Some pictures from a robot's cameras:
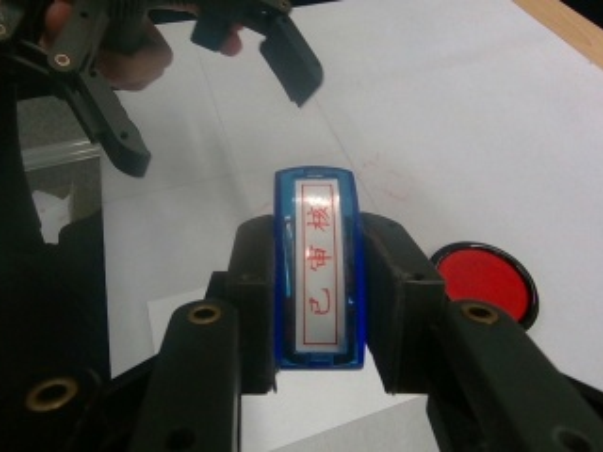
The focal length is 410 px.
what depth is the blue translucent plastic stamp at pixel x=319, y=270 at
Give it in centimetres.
9.0
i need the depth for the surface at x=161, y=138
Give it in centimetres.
35.1
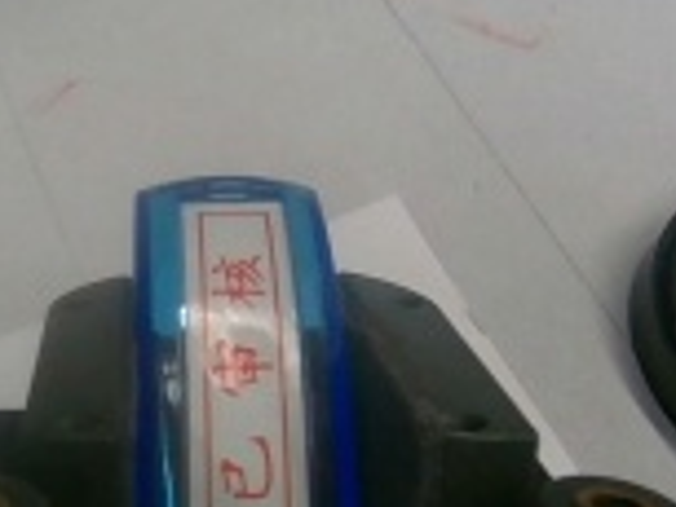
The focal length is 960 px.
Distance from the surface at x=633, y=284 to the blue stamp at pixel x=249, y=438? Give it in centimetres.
13.7
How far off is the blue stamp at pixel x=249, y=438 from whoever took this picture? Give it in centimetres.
7.9
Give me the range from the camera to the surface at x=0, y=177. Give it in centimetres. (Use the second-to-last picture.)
39.9
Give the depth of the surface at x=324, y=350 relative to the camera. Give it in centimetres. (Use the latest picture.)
8.6
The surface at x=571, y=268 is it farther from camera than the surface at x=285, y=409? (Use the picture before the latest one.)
Yes
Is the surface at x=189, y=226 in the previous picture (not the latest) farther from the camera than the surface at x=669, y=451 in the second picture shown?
Yes
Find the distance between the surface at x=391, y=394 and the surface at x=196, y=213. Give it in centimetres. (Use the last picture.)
2.5
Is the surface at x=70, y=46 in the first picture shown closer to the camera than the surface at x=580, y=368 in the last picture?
Yes
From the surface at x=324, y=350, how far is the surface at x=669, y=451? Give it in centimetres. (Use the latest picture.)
11.6
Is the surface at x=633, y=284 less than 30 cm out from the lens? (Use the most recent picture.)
Yes
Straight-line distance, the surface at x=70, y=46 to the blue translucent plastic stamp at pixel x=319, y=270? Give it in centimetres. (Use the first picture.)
13.2
